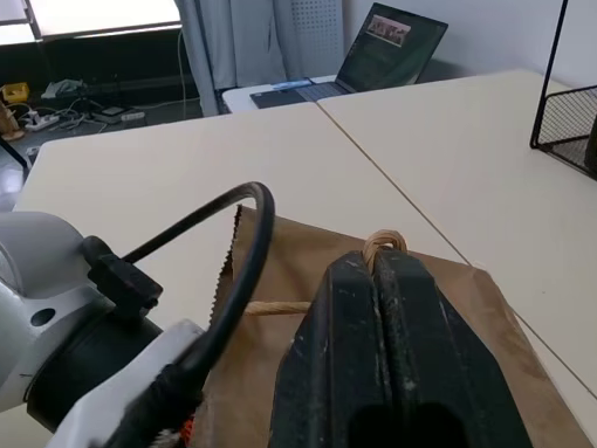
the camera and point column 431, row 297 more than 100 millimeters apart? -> no
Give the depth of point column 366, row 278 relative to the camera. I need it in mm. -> around 79 millimeters
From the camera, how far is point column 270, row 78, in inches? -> around 60.1 inches
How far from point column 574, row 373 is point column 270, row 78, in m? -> around 1.398 meters
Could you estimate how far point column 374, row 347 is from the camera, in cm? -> around 6.5 centimeters
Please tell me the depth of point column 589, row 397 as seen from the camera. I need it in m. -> around 0.263 meters
